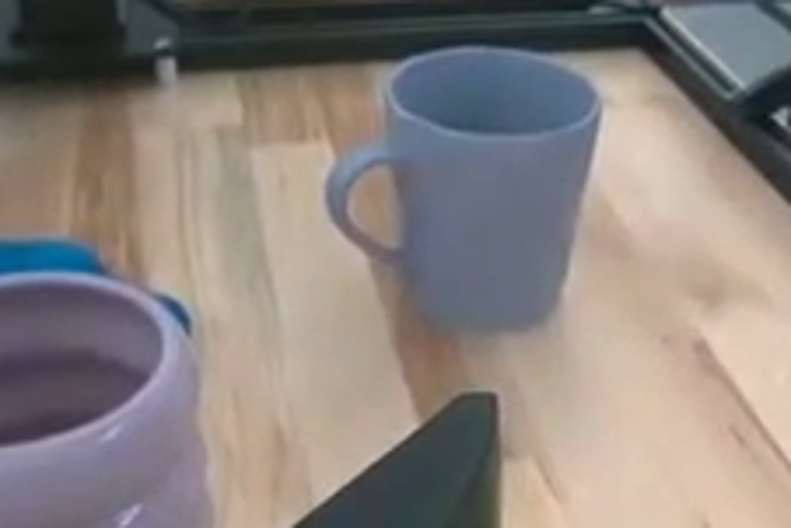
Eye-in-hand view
Operator: Find the distance between the mug seen at [488, 141] and the camera.
Robot: 42.8 centimeters
Operator: Planning a pinch grasp: is the mug seen at [488, 141] narrower than the 20 centimeters finger gap? Yes or no?
Robot: yes
